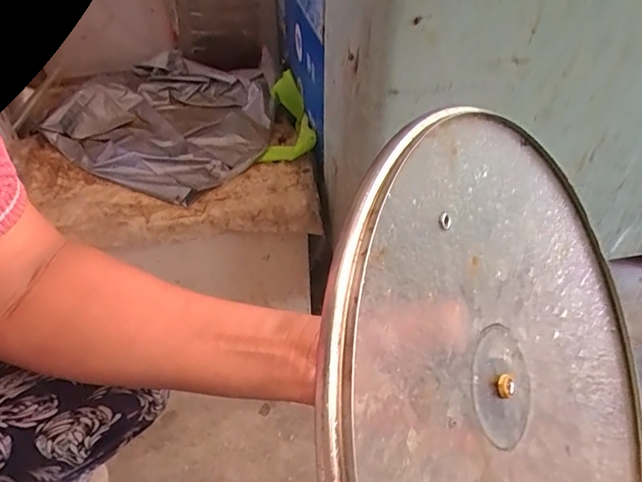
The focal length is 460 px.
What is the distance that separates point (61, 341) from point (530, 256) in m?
0.318

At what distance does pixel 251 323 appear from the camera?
11.92 inches

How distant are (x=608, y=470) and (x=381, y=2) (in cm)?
37.2

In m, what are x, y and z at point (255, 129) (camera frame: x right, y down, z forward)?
(-0.091, -0.155, 0.644)

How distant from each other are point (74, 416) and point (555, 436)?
1.090 ft

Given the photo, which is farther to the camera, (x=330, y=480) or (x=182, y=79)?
(x=182, y=79)

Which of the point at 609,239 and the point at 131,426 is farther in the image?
the point at 609,239

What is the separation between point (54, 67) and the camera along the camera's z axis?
73.4cm

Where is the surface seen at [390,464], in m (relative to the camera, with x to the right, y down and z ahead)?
(0.028, 0.089, 0.186)

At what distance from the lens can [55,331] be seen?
0.286 metres

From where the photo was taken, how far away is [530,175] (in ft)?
1.119

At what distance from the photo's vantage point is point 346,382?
156 mm

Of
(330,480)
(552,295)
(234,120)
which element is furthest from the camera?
(234,120)

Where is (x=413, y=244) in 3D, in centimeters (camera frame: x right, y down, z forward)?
(4.5, 0.2, 22.5)

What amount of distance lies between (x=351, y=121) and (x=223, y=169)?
209 mm

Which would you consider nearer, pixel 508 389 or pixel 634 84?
pixel 508 389

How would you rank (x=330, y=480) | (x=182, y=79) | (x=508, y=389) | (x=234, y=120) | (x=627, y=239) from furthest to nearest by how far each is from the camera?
(x=182, y=79), (x=234, y=120), (x=627, y=239), (x=508, y=389), (x=330, y=480)

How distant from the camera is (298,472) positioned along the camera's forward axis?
1.927ft

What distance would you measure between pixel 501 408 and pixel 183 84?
64.4 cm

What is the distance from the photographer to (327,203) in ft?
1.900

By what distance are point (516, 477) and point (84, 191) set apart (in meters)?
0.524

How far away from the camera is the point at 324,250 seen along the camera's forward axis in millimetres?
676

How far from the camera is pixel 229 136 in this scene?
62.3 centimetres
